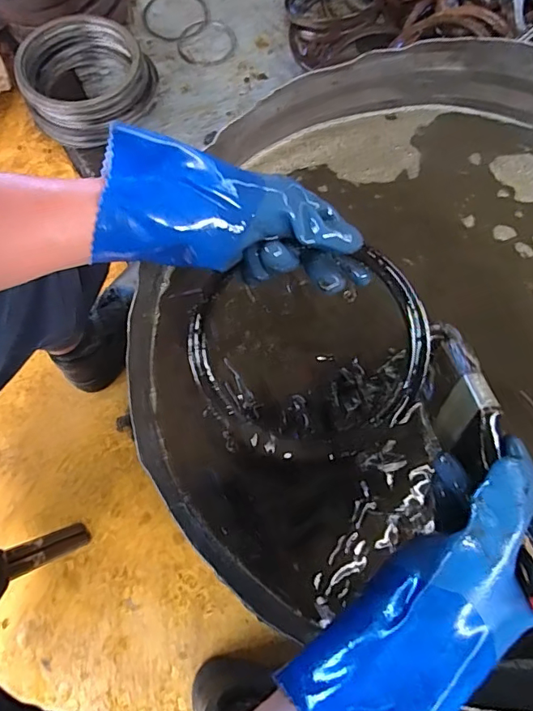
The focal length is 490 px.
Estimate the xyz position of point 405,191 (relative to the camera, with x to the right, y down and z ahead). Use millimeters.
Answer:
(146, -179, 541)

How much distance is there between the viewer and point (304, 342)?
50.3cm

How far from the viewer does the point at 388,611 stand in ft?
1.04

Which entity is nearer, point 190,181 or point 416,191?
point 190,181

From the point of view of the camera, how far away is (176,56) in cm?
88.3

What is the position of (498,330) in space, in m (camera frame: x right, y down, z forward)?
(0.223, -0.027, 0.512)

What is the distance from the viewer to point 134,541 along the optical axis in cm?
72.7

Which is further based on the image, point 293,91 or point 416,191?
point 416,191

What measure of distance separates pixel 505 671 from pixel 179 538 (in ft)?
1.41

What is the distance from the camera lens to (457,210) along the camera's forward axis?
1.776 ft

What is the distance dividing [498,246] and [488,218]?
0.110 feet

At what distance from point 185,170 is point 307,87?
0.748 ft

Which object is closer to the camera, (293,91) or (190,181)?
(190,181)

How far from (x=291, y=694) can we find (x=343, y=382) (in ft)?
0.86

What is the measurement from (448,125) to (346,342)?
0.923ft

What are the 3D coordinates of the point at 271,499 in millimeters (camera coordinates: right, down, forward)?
(1, 132, 472)

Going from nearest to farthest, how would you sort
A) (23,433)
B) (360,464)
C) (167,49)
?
(360,464) → (23,433) → (167,49)

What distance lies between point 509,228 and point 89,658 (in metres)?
0.77

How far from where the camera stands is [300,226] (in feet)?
1.18

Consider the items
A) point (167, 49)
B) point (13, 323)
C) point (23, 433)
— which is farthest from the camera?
point (167, 49)

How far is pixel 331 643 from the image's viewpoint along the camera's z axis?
0.32 meters

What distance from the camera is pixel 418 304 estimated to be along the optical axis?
40.3 cm

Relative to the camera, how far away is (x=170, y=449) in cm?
53.1
